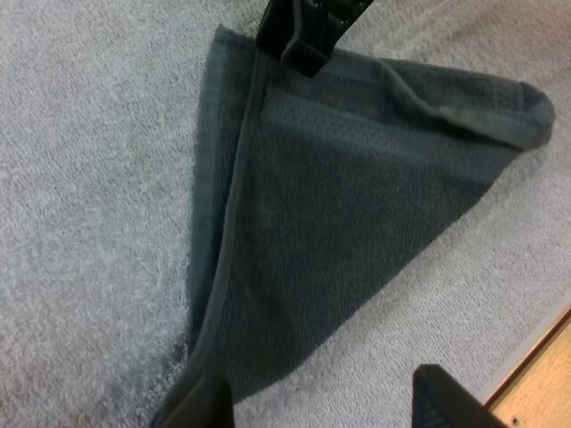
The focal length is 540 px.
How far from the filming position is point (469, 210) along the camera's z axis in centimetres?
35.6

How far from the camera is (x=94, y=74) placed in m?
0.311

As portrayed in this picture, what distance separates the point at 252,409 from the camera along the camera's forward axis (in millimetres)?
285

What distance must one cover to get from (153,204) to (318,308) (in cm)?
10.9

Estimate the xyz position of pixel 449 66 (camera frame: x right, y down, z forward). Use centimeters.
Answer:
(10.5, -10.9, 37.8)

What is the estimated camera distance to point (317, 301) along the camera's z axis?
12.21 inches

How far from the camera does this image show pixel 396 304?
32.5 cm

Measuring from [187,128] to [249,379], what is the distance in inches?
5.75

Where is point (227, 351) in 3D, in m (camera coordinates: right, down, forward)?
(-0.037, 0.068, 0.288)

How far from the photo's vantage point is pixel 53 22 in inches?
12.29

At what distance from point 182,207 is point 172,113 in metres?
0.057

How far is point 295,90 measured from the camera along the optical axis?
339 millimetres

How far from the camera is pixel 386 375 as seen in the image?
0.311 m

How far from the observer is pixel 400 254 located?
333 millimetres

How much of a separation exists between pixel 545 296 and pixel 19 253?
12.36 inches

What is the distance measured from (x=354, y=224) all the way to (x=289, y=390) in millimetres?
104

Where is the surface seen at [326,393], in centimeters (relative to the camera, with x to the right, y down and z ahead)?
(1.6, 9.3, 29.9)

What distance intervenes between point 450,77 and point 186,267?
218mm
